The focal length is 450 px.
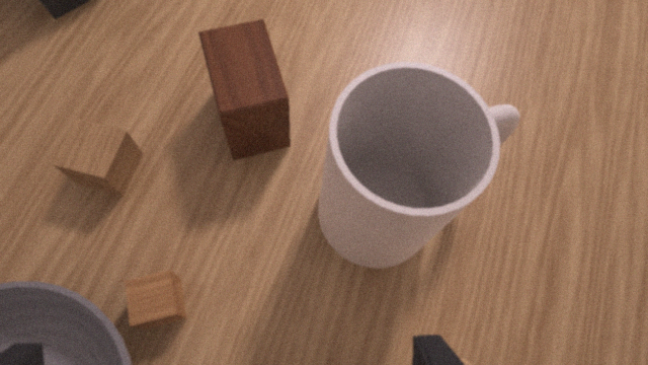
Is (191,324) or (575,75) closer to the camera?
(191,324)

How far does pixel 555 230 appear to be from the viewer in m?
0.295

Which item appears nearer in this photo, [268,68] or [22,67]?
[268,68]

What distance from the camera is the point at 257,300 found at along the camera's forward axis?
0.268 meters

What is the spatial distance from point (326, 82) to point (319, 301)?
0.503 ft

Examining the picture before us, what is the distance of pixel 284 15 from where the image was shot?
34.7cm

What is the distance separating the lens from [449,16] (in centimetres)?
35.5

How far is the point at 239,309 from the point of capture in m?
0.266

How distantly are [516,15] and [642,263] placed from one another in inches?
7.97

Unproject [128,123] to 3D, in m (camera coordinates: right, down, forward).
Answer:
(-0.132, -0.040, 0.306)

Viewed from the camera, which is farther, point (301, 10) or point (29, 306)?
point (301, 10)

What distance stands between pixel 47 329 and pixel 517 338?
0.879ft

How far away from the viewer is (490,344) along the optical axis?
0.267 meters

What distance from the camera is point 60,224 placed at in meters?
0.279

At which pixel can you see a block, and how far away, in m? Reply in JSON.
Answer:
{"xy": [155, 299], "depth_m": 0.242}

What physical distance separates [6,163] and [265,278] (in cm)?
18.3

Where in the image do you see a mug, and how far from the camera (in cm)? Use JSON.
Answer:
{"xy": [405, 159], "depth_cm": 28.6}

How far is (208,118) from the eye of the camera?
31.1cm

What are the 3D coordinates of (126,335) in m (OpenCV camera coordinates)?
(-0.112, 0.086, 0.258)
